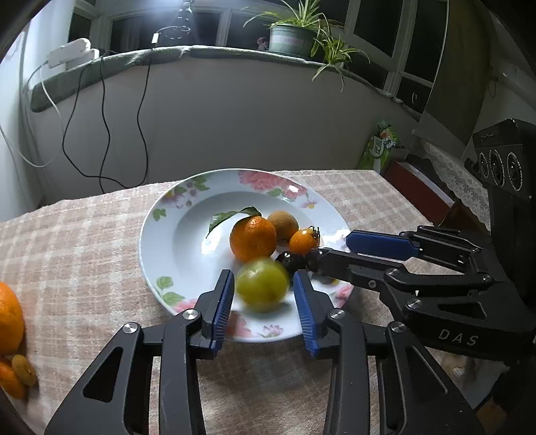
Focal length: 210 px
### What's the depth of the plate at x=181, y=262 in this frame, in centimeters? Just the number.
14.5

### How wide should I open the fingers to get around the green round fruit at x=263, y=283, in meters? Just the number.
0.033

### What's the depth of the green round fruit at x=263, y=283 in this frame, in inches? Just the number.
4.8

